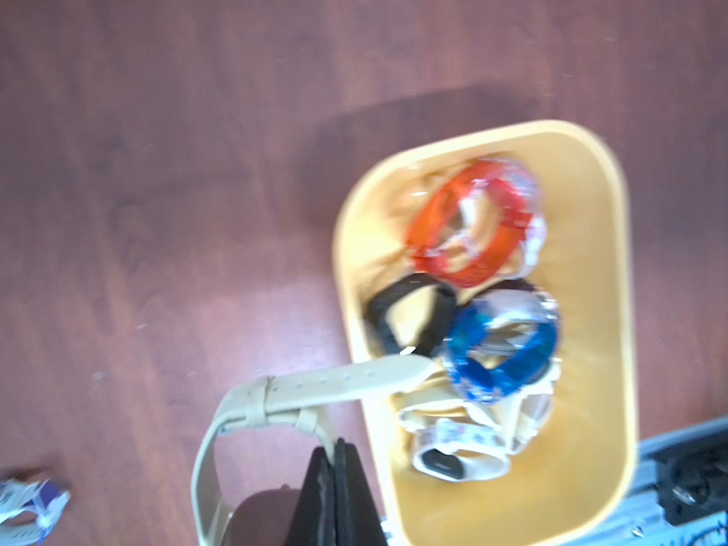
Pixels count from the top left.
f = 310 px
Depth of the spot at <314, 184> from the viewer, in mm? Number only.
214
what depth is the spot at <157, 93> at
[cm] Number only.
18.8
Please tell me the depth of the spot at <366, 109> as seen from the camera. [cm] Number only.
21.4
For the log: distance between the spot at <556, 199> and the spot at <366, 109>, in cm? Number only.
13.9
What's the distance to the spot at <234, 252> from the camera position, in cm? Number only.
20.9
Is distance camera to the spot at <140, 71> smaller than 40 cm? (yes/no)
Yes.
